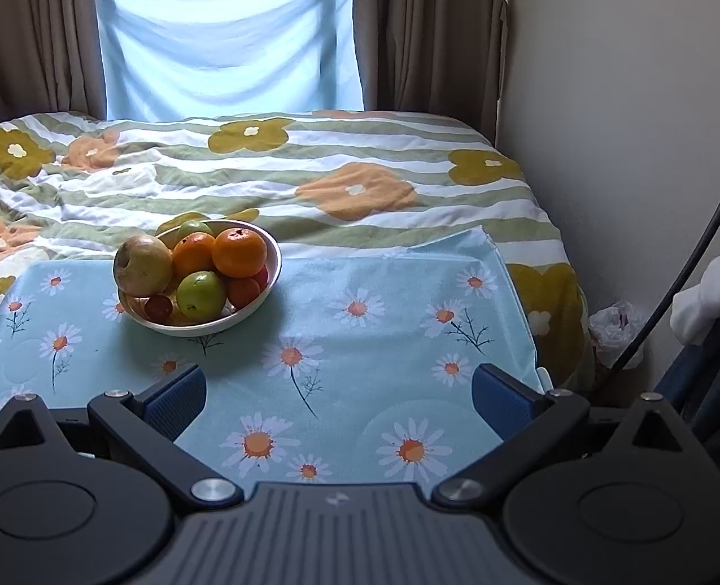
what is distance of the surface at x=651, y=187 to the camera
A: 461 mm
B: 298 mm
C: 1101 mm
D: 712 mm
D
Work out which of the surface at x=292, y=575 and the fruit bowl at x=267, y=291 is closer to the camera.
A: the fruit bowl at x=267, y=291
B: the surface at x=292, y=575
B
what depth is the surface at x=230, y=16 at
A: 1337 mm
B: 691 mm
A
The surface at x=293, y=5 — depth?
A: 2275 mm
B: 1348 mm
B
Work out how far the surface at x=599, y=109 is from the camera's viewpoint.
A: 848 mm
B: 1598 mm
A
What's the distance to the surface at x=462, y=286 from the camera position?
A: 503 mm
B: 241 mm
A
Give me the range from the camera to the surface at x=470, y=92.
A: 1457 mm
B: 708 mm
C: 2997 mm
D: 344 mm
A
